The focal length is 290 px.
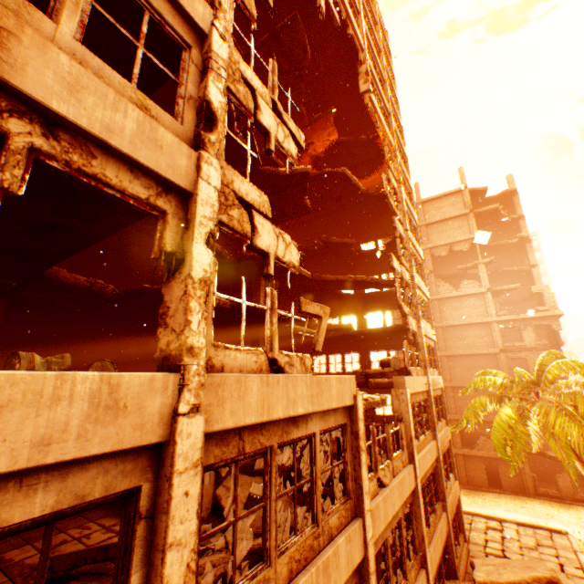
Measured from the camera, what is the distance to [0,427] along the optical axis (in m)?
2.05

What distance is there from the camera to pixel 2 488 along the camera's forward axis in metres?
2.10

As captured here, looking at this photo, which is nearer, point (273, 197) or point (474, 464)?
point (273, 197)

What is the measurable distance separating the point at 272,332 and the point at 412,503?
9.32 m

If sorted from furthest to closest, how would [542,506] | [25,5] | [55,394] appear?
[542,506], [25,5], [55,394]

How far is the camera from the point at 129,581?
2662 millimetres

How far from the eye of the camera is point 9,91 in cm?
251

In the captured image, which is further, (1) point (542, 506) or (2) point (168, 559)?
(1) point (542, 506)

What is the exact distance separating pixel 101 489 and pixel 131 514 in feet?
1.53

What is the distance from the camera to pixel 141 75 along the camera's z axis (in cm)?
565

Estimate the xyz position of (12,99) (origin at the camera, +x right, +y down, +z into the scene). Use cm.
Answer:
(-245, -168, 255)

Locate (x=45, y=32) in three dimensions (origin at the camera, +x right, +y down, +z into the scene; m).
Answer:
(-2.41, -2.54, 2.85)

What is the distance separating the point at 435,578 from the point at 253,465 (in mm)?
9237

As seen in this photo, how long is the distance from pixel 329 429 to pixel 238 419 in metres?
3.06

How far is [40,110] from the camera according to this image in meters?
2.69

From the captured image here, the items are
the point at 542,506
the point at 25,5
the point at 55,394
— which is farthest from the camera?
the point at 542,506

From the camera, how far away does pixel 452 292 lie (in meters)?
32.2

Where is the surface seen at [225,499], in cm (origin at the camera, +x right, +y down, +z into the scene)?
(-146, 460, 646)

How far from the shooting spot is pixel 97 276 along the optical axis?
53.7 feet

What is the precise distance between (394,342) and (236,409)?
19298 millimetres

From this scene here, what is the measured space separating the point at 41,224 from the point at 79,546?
6050 mm

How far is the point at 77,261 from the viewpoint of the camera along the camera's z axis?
1425 centimetres

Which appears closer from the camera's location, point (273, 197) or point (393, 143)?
point (273, 197)
